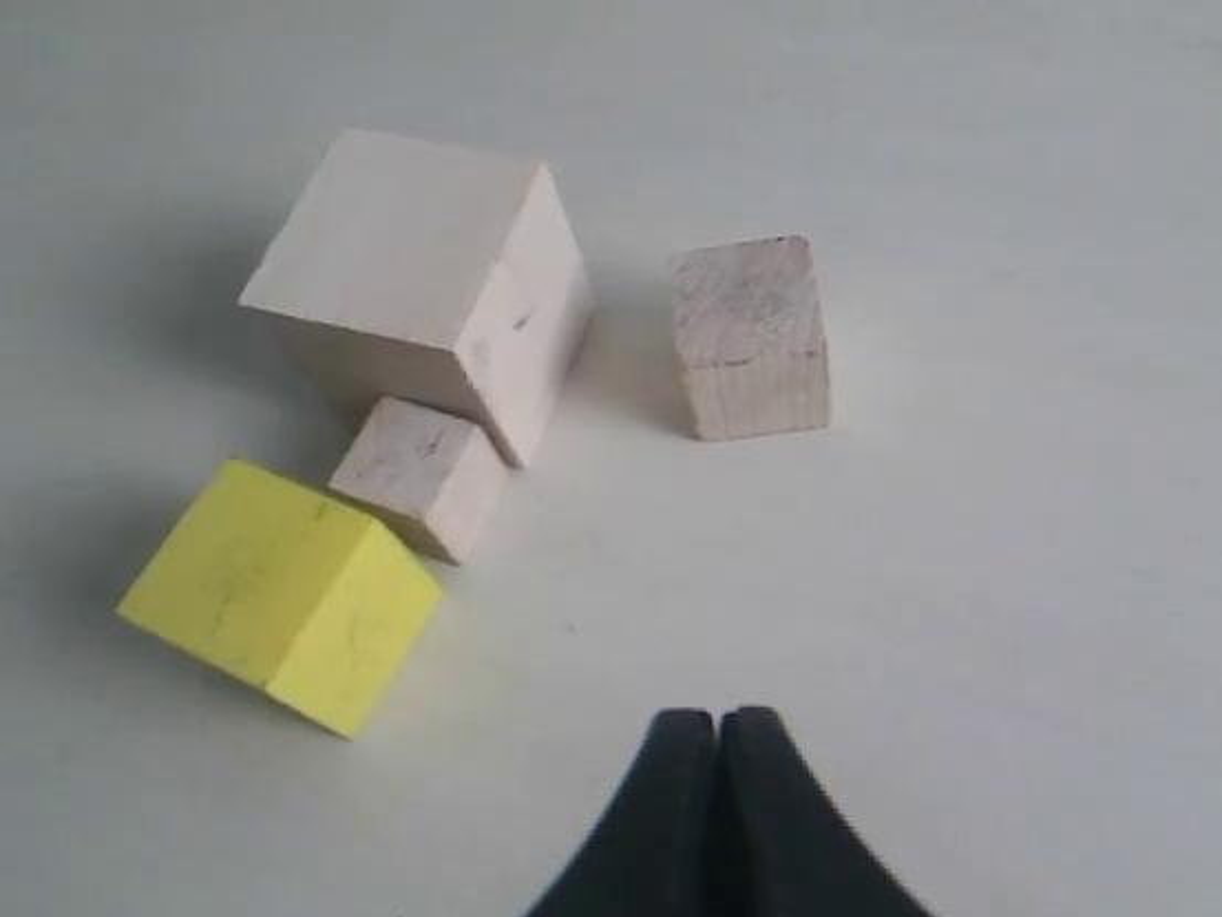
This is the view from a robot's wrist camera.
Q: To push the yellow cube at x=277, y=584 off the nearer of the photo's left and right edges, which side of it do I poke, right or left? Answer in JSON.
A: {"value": "right"}
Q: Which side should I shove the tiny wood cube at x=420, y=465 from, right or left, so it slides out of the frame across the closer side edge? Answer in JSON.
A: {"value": "right"}
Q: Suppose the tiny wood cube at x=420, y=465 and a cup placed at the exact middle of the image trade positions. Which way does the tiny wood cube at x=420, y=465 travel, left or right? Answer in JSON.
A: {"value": "right"}
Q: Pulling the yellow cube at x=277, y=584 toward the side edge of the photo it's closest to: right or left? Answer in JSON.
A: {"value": "left"}
